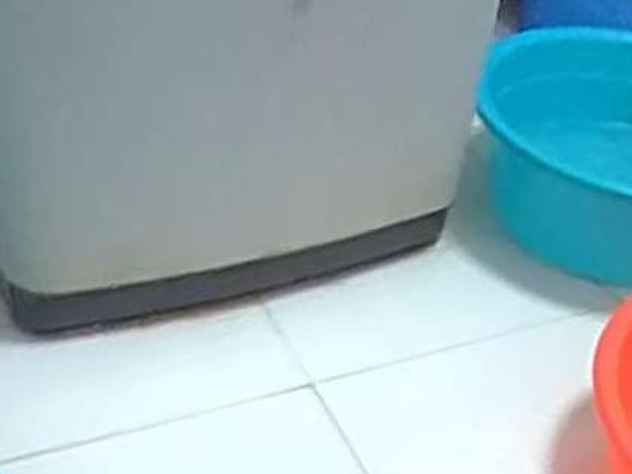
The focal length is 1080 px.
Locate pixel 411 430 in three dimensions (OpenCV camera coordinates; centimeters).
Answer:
(10.1, 20.5, 114.4)

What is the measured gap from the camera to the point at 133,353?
3.781 feet

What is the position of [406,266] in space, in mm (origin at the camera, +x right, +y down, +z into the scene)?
(112, 36, 1334)

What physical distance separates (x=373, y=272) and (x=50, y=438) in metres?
0.452

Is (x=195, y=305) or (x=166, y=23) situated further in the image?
(x=195, y=305)

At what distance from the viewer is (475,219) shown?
139.5 cm

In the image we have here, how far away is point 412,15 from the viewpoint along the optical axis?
1.114 metres

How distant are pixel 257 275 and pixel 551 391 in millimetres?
356

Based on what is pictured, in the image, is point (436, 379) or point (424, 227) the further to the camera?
point (424, 227)

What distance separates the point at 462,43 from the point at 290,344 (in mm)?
378

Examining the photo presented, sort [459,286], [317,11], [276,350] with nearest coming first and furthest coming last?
[317,11] < [276,350] < [459,286]

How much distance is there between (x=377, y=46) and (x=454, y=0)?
0.313ft

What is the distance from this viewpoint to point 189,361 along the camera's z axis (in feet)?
3.764

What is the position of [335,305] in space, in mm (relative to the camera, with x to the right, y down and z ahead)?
(23, 80, 1264)

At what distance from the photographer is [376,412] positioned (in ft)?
3.774

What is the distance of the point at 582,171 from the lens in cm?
145.3

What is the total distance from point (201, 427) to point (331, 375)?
164 millimetres

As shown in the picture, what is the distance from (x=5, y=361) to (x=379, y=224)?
44.5 cm

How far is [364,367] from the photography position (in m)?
1.185

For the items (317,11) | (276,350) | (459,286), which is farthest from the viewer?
(459,286)

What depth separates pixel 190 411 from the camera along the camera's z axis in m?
1.088

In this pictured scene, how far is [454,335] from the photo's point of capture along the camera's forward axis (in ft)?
4.043
